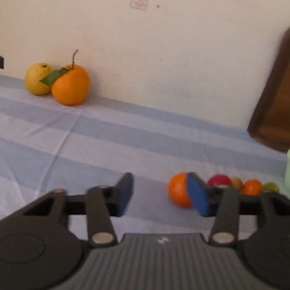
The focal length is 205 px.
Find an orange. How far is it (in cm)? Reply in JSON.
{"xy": [178, 192], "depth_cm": 20.7}
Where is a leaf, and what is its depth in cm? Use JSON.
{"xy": [54, 76], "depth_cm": 33.6}
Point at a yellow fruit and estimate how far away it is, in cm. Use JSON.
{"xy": [37, 78], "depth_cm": 33.8}
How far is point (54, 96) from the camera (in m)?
0.352
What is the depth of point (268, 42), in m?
0.393
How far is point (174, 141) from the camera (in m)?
0.346
